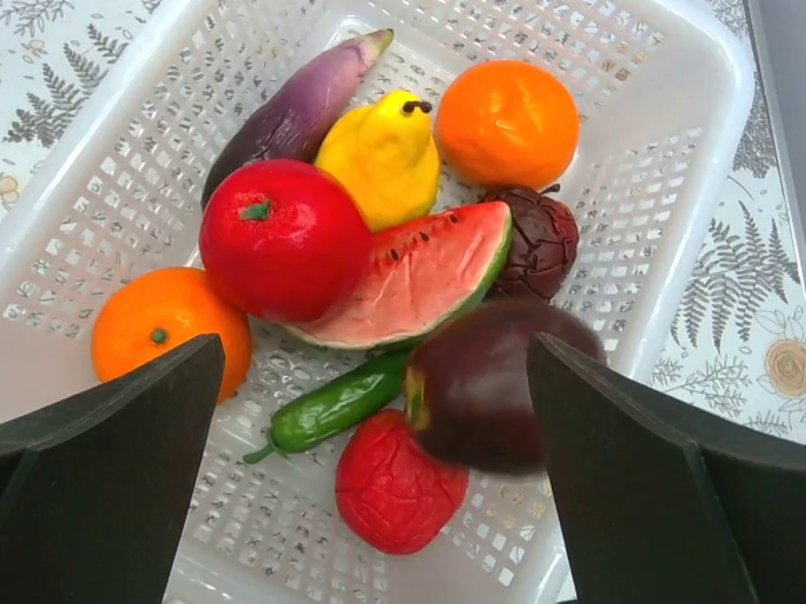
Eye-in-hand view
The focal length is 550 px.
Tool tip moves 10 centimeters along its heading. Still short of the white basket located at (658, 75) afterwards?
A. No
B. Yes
B
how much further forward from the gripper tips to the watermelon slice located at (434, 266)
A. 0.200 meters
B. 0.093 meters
B
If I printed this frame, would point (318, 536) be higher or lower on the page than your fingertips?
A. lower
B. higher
A
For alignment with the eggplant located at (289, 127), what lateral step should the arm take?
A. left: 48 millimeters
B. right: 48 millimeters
A
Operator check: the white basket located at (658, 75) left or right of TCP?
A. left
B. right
B
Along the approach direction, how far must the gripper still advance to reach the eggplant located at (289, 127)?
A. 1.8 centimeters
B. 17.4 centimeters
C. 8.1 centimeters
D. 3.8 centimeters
B
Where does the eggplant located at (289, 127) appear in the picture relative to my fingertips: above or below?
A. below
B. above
B
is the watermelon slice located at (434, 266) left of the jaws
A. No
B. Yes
A
